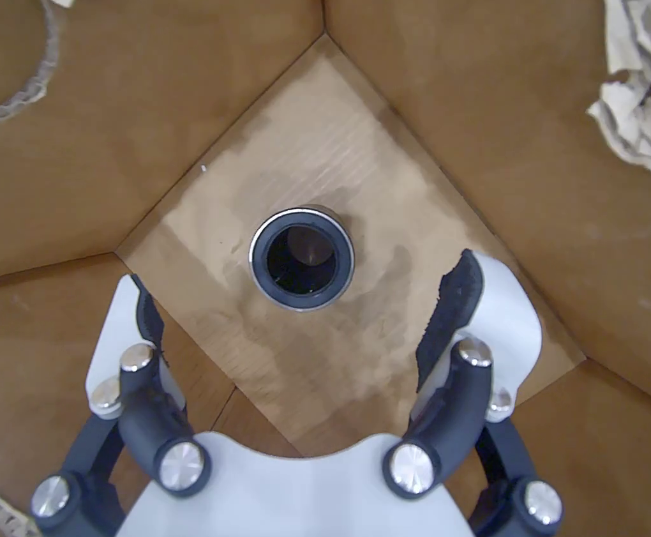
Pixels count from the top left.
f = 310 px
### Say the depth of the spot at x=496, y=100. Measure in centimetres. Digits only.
10.4

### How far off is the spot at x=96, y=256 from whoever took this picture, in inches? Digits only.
8.0

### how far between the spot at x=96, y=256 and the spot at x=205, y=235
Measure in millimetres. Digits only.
78

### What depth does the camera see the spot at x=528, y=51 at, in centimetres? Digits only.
7.6

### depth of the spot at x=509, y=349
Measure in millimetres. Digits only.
84

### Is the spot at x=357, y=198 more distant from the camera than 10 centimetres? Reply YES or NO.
YES

